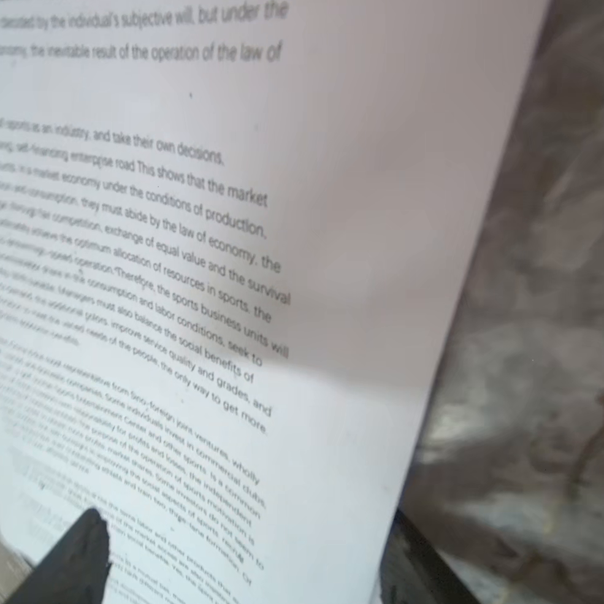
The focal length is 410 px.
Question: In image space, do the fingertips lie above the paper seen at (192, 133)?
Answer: no

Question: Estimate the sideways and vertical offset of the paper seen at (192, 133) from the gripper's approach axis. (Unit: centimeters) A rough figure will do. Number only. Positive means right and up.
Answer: [-1, 8]

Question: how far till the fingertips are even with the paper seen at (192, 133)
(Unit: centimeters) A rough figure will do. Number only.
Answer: 4

